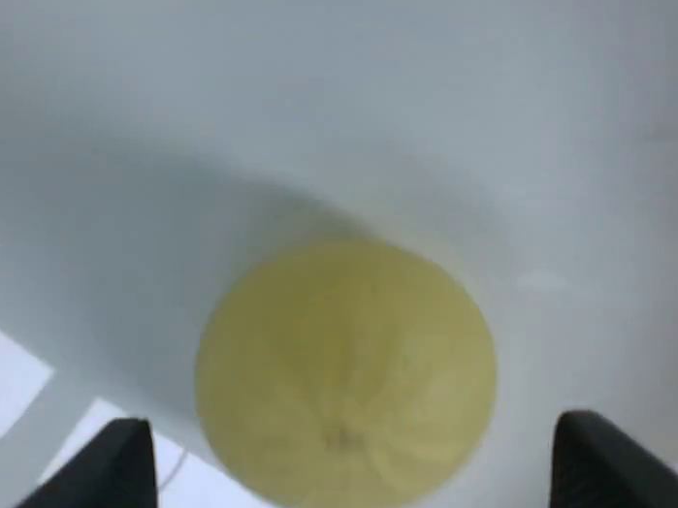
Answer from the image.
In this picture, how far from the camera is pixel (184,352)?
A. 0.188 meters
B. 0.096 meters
A
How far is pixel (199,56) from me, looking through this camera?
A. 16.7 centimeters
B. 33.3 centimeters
A
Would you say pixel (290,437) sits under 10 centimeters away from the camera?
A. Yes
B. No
B
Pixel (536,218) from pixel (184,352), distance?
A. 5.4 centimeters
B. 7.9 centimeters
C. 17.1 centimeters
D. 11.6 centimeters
B
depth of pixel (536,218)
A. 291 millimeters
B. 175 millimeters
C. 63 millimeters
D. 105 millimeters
B
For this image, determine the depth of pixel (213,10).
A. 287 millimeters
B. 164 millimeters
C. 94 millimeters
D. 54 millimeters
B
